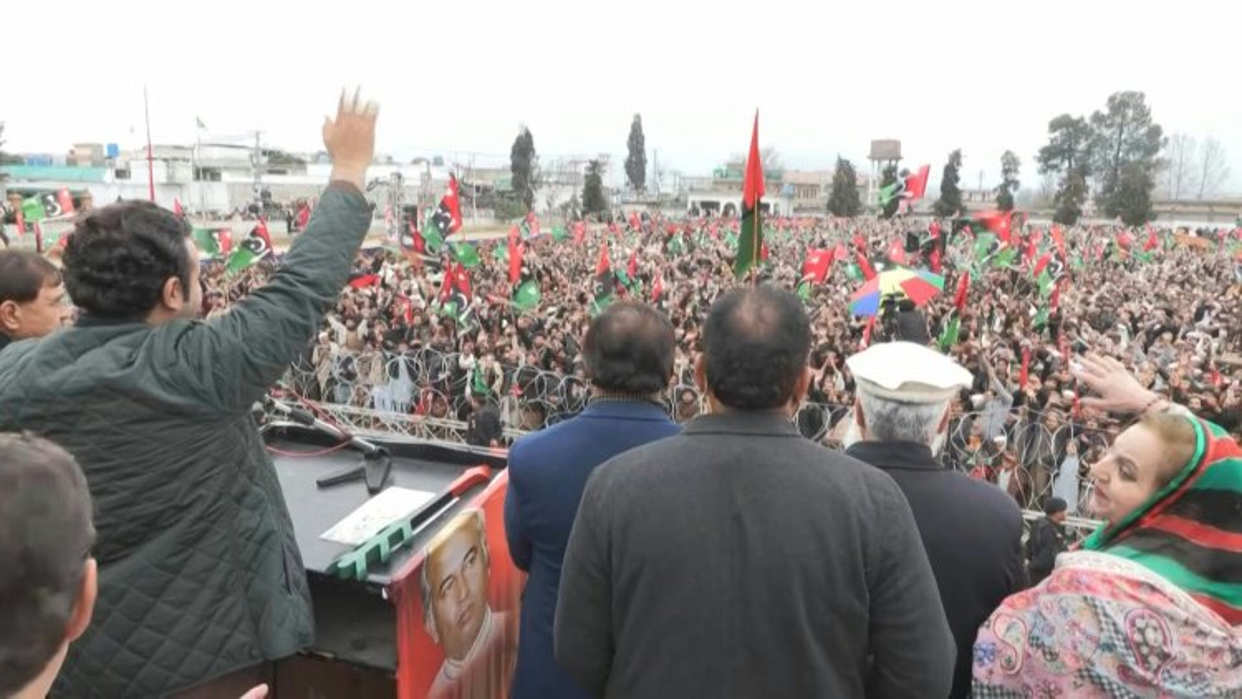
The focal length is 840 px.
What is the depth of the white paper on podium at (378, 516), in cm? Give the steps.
Endpoints: (319, 537), (436, 495)
True size ≈ 36.5 cm
Size in the image = √((436 − 319)² + (537 − 495)²) = 124 px
Distance from the camera = focal length × true size ÷ size in the image = 840 × 36.5 ÷ 124 = 247.3 cm
